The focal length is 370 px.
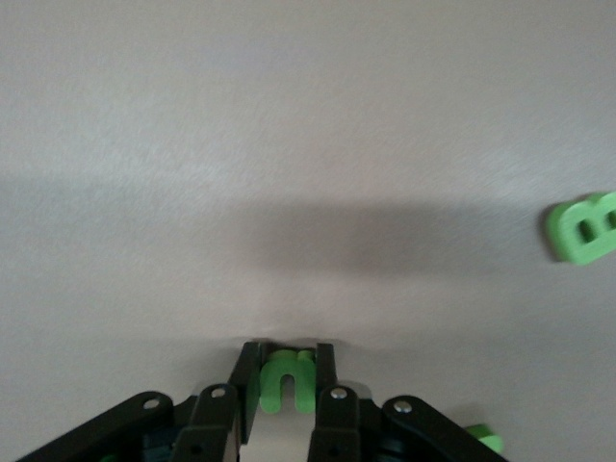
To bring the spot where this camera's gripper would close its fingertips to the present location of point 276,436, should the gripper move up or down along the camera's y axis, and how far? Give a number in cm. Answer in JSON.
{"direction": "down", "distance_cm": 2.9}

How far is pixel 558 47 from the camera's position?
0.500 ft

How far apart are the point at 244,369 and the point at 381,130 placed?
4.29 inches

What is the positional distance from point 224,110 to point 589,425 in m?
0.213

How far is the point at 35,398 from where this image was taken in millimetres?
165

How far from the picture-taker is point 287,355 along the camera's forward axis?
15.9 cm

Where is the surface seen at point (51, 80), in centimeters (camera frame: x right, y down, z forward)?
(-10.7, -6.4, 15.2)

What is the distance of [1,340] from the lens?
0.533 feet

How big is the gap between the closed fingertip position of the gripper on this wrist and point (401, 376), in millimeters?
51

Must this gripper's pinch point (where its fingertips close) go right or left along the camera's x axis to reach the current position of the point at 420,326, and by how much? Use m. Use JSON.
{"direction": "right", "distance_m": 0.058}

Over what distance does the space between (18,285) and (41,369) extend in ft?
0.126

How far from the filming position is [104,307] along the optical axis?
0.161m

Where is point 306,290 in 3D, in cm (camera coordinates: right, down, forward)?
(-0.2, 2.4, 16.1)

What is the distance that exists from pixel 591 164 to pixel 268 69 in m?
0.142

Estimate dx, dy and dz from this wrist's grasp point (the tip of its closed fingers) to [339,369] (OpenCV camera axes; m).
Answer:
(0.023, -0.003, 0.000)

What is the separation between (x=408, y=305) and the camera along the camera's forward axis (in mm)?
162

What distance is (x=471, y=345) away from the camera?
16.4cm

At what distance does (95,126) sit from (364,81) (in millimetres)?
113

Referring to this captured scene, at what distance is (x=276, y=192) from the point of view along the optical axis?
0.516 feet

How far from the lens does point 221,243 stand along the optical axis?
159mm

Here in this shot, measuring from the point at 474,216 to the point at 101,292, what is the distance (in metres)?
0.164

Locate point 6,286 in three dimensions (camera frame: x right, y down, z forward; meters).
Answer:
(-0.132, 0.022, 0.160)
